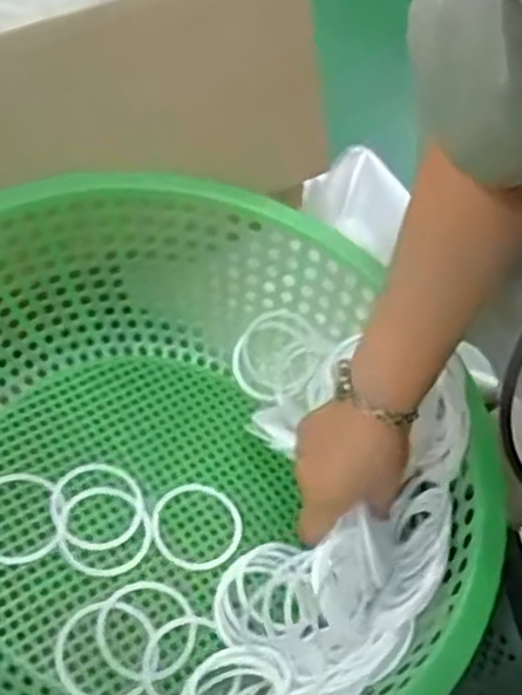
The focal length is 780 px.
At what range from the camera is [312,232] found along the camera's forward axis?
1.924ft

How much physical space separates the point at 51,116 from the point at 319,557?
13.96 inches

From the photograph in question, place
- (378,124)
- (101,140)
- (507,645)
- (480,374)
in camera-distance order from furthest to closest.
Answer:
(378,124) → (480,374) → (101,140) → (507,645)

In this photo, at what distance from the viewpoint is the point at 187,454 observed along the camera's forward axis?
62.2 cm

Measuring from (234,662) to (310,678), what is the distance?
2.27 inches

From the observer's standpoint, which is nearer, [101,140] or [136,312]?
[101,140]

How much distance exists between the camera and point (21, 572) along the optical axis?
536mm

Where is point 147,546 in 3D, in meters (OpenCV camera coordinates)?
(-0.084, 0.147, 0.568)

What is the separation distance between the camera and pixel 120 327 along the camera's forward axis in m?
0.659

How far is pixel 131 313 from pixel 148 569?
0.722 ft

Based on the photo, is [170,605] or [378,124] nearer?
[170,605]

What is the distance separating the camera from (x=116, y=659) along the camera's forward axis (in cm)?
51.7

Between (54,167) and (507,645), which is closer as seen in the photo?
(507,645)

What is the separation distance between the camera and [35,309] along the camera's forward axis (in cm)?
62.0

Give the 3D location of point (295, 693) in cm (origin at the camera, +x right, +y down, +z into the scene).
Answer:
(2.2, 22.1, 49.1)

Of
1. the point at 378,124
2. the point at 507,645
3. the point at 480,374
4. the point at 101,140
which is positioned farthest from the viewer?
the point at 378,124

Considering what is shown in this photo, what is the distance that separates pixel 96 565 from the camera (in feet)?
1.812

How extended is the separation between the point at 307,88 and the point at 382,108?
1.380 feet

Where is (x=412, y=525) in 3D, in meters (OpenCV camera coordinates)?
(0.111, 0.131, 0.567)

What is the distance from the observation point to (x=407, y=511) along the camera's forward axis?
57.0cm

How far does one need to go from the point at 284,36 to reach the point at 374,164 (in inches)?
9.56

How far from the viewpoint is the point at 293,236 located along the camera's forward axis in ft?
1.991

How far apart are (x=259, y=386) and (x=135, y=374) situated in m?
0.107
